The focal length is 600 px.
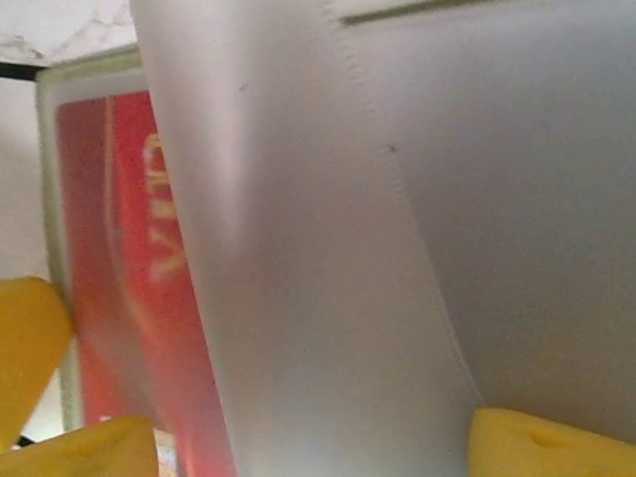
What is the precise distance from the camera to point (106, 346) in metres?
0.135

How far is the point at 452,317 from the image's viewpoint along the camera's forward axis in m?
0.104

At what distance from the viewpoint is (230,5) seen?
110 mm

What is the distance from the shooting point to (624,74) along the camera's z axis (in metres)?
0.087

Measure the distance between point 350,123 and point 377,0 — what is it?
0.021 m

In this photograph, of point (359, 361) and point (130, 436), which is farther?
point (359, 361)

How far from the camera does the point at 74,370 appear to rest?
0.482ft

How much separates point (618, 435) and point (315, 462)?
0.050 m

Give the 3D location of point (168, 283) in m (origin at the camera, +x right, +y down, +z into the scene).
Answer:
(-0.030, 0.009, 0.121)

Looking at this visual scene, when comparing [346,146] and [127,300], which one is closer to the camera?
[346,146]

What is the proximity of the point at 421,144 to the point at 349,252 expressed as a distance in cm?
2.2

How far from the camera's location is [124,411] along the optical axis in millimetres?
136

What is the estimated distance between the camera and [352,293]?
0.106 metres

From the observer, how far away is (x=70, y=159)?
13.5 cm

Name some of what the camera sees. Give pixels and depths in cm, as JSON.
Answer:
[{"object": "frosted sleeve page", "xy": [299, 235], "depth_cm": 10.7}]

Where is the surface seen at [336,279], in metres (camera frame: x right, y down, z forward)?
(0.003, 0.007, 0.106)

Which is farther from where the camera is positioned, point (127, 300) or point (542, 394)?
point (127, 300)

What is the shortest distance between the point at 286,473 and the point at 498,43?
0.083 m
